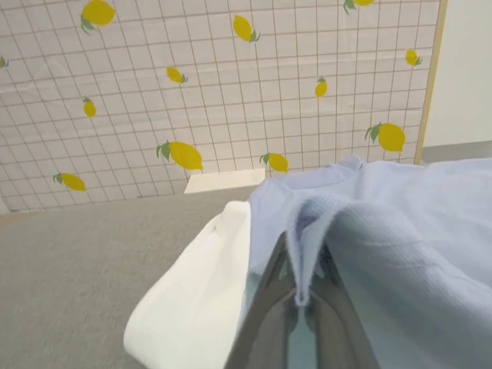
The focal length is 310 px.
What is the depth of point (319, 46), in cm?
75.3
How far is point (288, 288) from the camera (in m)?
0.08
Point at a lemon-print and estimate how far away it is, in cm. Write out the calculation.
Pixel: (388, 132)
Edge pixels: (367, 129), (404, 142)
Apparent size = √((404 − 367)² + (142 − 129)²) = 39 px
Physical size ≈ 11.8 cm
Depth = focal length × physical size / apparent size = 310 × 11.8 / 39 = 93.8 cm
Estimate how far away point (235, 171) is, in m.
0.93
